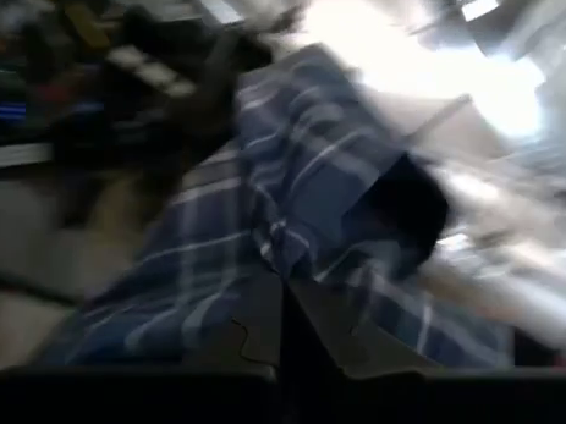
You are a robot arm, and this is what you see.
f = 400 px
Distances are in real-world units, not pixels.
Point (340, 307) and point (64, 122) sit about 360 mm from each other.
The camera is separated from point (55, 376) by 33 mm.
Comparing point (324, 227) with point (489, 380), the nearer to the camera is point (489, 380).
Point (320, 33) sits 3482 mm from the camera.
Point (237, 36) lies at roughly 304 mm from the camera.
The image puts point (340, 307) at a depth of 81 mm.
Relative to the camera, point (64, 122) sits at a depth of 352 mm.
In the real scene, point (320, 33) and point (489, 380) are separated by 3791 mm, point to point.
